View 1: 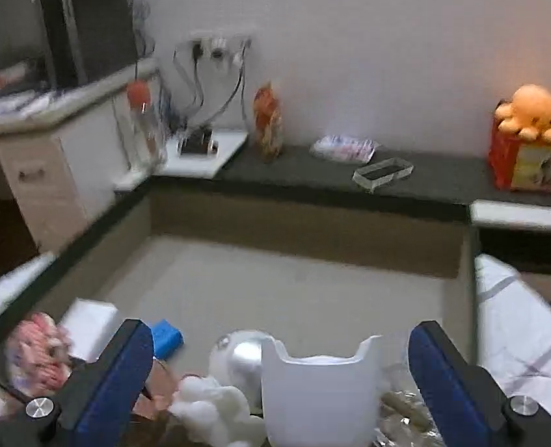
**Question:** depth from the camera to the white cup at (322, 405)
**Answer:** 15.3cm

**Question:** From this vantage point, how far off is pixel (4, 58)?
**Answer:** 125.0cm

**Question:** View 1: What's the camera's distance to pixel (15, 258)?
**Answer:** 164.3cm

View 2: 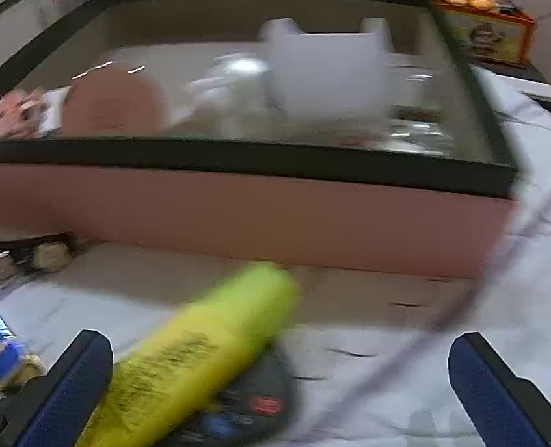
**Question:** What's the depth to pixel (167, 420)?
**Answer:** 10.4cm

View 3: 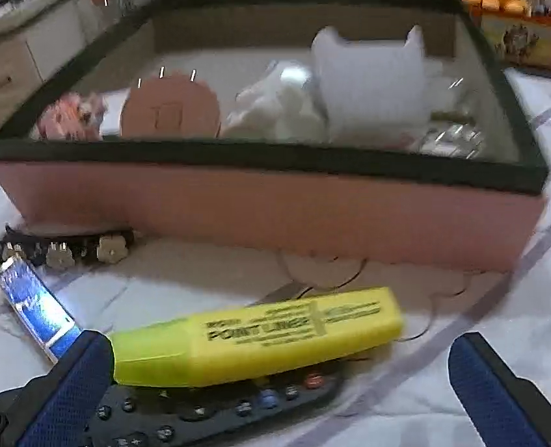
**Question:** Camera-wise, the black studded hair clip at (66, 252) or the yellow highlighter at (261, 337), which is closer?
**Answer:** the yellow highlighter

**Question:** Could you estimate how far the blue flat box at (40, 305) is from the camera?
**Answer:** 15.7cm

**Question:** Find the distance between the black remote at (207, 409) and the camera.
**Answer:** 12.5cm

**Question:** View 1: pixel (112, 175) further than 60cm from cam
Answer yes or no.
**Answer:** yes

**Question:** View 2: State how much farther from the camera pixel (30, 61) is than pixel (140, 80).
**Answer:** 7.8cm

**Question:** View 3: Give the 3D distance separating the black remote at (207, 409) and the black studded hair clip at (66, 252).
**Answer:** 11.4cm

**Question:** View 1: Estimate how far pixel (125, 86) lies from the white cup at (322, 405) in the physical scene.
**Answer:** 121.1cm

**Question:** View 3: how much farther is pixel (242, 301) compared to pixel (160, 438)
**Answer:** 4.8cm

